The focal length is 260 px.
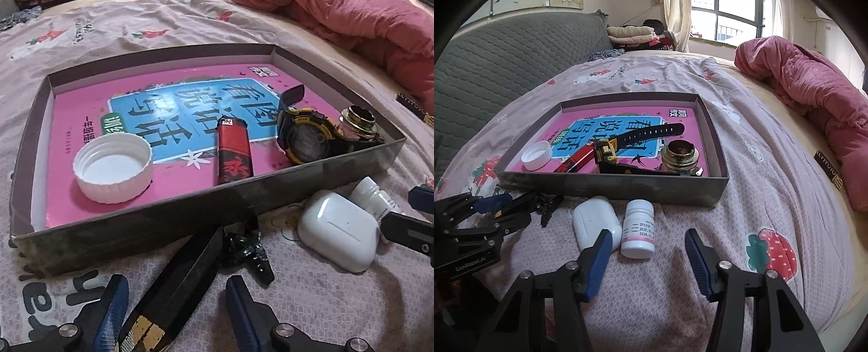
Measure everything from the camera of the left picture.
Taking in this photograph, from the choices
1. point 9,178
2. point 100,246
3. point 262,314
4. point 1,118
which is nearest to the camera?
point 262,314

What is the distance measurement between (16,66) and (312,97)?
1.558 feet

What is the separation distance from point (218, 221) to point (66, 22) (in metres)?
0.735

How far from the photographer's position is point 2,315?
0.080m

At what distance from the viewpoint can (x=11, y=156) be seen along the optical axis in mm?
168

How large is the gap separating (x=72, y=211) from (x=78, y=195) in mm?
13

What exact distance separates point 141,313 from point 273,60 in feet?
1.154

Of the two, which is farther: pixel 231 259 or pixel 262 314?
pixel 231 259

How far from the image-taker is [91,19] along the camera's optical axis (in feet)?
1.717

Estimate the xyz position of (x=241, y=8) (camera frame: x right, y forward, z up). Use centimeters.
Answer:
(12.5, 86.4, 67.8)

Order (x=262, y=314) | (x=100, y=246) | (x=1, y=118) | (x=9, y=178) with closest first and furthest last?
(x=262, y=314) < (x=100, y=246) < (x=9, y=178) < (x=1, y=118)

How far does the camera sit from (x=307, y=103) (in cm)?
26.1

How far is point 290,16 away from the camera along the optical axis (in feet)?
2.721

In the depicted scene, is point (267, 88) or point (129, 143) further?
point (267, 88)

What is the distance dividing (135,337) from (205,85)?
0.242m

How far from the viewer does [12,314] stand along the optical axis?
3.25 inches

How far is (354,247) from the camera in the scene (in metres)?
0.137

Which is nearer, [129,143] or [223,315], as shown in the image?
[223,315]

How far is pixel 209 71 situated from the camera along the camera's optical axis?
29.2cm

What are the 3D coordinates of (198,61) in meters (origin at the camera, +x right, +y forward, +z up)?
(-0.019, 0.299, 0.146)

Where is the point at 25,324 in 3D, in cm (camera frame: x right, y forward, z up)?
(-9.2, 8.2, -7.0)

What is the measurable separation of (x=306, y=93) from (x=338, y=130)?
0.459 ft

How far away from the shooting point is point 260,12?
0.823 meters
